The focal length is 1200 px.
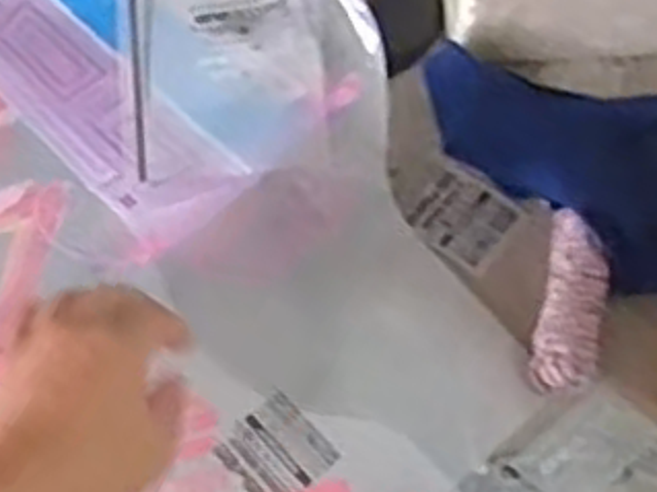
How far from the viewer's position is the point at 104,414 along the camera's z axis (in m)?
0.505

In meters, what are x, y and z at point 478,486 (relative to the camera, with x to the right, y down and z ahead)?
(0.078, 0.127, 0.642)

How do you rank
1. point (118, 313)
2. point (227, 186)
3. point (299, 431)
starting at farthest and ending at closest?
point (227, 186), point (299, 431), point (118, 313)

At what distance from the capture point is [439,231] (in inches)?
28.23

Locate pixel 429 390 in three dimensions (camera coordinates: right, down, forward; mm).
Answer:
(54, 79, 669)

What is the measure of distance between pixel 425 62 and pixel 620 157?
13.2 centimetres

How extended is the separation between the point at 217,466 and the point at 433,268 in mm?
173

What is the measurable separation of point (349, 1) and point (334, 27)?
0.061ft

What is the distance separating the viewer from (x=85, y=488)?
49.5 centimetres

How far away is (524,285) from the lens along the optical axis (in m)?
0.702

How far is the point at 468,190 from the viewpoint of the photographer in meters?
0.737

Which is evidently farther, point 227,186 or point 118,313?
point 227,186

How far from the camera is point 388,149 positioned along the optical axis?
0.728 meters

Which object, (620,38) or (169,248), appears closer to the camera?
(169,248)

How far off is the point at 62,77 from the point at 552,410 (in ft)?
1.176

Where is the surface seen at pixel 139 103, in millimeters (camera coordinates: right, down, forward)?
(-118, -89, 742)

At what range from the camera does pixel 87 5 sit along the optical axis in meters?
0.784

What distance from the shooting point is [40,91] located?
2.433 feet

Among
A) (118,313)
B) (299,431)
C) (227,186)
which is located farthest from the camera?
(227,186)

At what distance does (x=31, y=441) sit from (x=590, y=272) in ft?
1.113

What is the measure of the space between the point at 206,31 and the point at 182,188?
11.9 centimetres

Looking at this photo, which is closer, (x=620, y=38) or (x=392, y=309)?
(x=392, y=309)

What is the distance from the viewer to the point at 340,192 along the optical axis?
71.6 cm
